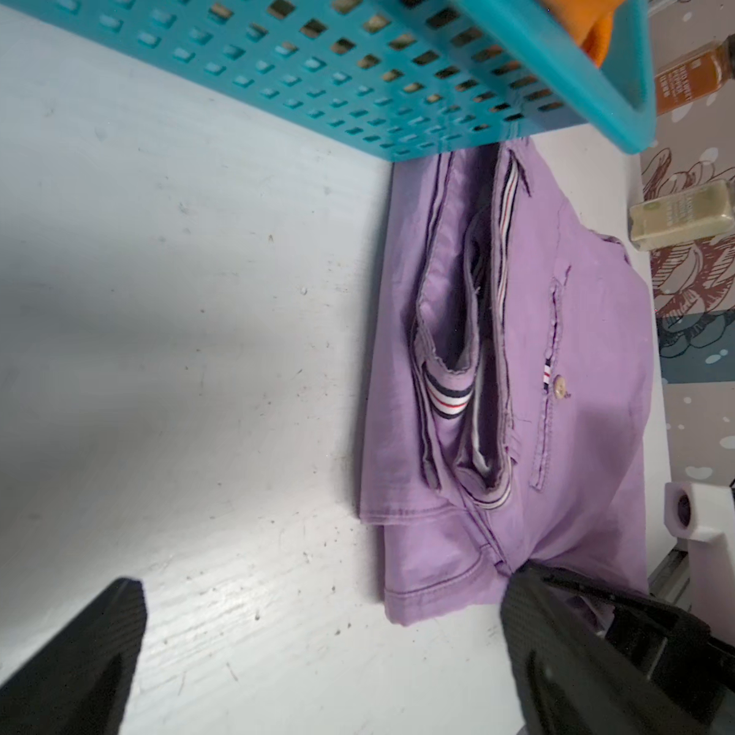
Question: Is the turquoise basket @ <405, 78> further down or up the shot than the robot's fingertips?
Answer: Up.

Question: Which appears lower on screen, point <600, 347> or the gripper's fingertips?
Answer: The gripper's fingertips.

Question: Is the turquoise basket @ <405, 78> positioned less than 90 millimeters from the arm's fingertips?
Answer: No.

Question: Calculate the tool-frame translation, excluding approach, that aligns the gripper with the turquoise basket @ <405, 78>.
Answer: Right 24 millimeters and up 104 millimeters.

